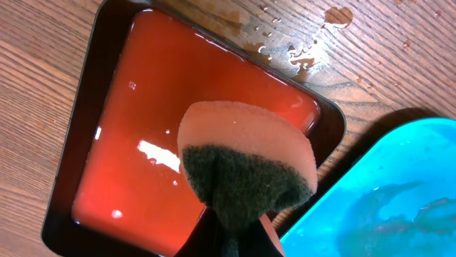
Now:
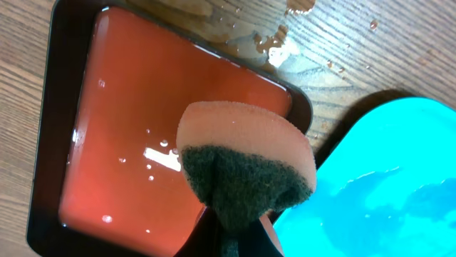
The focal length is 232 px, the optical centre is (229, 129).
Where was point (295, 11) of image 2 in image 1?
[331, 25]
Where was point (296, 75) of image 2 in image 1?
[326, 88]
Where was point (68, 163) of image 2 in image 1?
[87, 161]
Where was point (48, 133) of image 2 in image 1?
[75, 131]
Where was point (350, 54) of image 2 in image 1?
[380, 71]
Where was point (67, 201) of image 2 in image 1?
[81, 198]
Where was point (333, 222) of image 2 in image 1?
[344, 231]
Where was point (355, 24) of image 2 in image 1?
[389, 43]
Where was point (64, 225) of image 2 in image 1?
[77, 222]
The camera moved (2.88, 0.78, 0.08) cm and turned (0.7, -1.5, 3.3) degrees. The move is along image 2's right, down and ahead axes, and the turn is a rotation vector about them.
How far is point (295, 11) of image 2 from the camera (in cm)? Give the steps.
Match in image 1: (331, 25)
Lens distortion: small
With the camera's turn undone = (331, 25) rotated by (-0.7, 1.5, -3.3) degrees = (332, 21)
Parallax in x = 332 - 295 = 37 px
Pixels from centre = 332 - 229 = 103 px
Depth = (focal length · move right - pixels from centre · move ahead) / parallax = (232 · 2.88 - 103 · 0.08) / 37 = (668.16 - 8.24) / 37 = 659.92 / 37 = 17.8 cm
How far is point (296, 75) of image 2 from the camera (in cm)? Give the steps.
Match in image 1: (326, 88)
Lens distortion: small
With the camera's turn undone = (326, 88) rotated by (-0.7, 1.5, -3.3) degrees = (331, 85)
Parallax in x = 331 - 296 = 35 px
Pixels from centre = 331 - 229 = 102 px
Depth = (focal length · move right - pixels from centre · move ahead) / parallax = (232 · 2.88 - 102 · 0.08) / 35 = (668.16 - 8.16) / 35 = 660 / 35 = 18.9 cm
